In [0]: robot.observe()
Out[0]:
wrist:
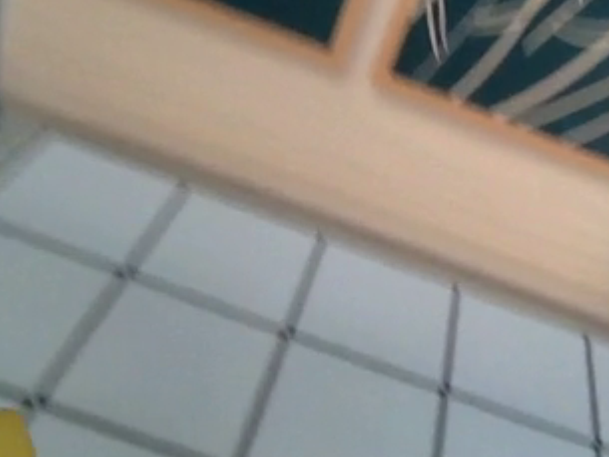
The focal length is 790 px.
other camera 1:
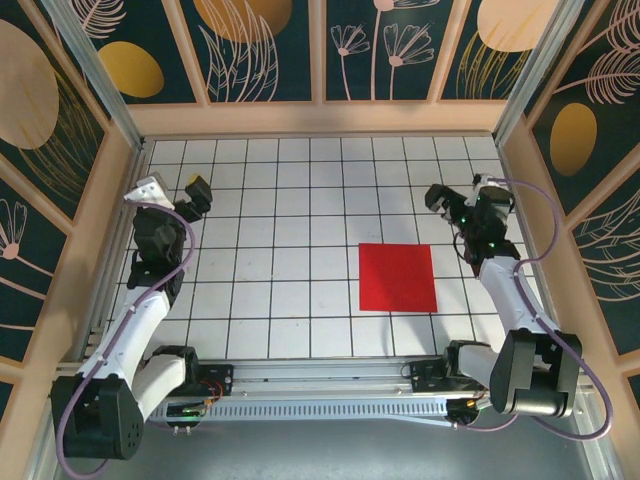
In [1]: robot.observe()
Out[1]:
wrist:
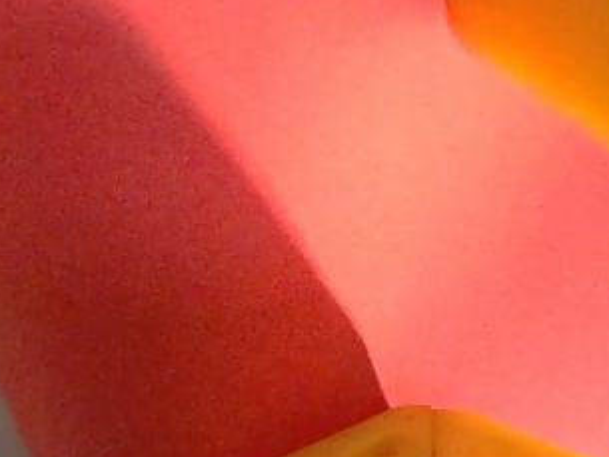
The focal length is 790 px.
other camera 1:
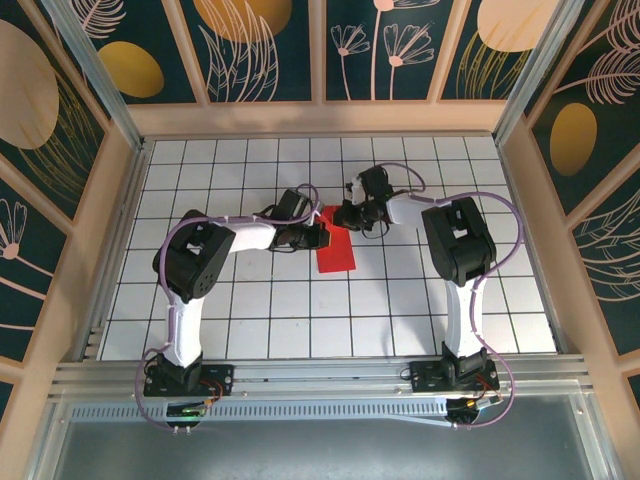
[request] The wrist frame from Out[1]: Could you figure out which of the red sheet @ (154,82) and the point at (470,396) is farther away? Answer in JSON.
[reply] {"result": "point at (470,396)"}
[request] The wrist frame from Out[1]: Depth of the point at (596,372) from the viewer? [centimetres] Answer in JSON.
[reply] {"result_cm": 10.9}
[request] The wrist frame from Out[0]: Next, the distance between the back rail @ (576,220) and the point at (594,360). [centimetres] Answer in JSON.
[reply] {"result_cm": 9.7}
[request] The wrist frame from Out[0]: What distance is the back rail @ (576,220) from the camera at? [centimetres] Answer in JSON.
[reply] {"result_cm": 54.1}
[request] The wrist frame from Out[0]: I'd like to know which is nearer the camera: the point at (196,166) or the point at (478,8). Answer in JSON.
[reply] {"result": "point at (478,8)"}
